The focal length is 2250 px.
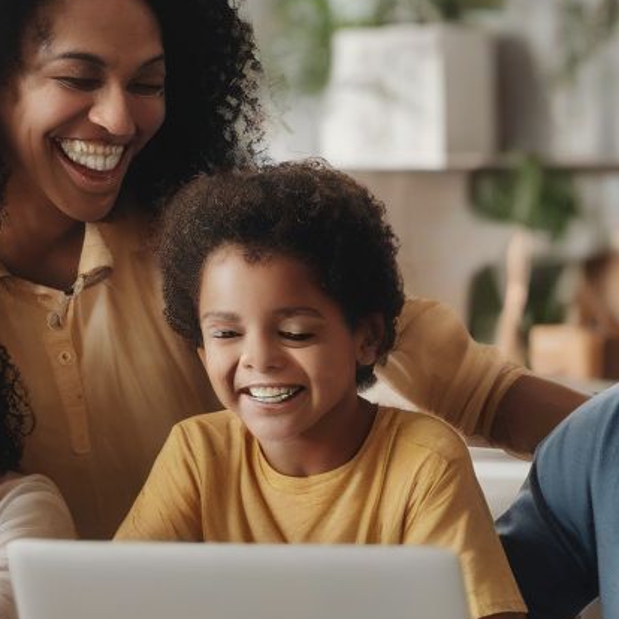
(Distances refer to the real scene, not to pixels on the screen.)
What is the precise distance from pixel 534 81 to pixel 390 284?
4460 mm

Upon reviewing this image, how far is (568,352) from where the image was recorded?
5250 millimetres

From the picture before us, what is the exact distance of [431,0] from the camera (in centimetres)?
628

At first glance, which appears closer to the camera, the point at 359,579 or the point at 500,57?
the point at 359,579

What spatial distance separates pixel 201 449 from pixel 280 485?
3.1 inches

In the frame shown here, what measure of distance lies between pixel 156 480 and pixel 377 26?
14.5ft

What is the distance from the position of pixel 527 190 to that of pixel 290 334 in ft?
13.8

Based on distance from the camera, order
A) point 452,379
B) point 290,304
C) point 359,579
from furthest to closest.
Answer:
point 452,379 > point 290,304 > point 359,579

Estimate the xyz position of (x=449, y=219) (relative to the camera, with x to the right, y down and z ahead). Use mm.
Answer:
(386, -250, 6233)

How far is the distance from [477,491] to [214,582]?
519 mm

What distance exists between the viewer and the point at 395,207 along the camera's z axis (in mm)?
6189

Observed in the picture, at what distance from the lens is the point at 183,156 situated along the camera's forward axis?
2.37 m

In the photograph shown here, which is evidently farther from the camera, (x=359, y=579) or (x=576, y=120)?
(x=576, y=120)

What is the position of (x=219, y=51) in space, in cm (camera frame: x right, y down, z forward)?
(-10, -27, 239)

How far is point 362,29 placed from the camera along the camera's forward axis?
6.26m

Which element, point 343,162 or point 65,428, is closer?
point 65,428

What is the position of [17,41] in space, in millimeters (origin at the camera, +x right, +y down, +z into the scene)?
(-293, -269, 2246)

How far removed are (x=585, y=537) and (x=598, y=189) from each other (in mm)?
4213

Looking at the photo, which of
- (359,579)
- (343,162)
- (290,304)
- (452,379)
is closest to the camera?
(359,579)

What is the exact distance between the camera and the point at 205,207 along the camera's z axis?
2011mm

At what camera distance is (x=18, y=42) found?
2.25 metres

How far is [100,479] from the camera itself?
2.27m

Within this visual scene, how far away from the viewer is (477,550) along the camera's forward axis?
6.18 feet
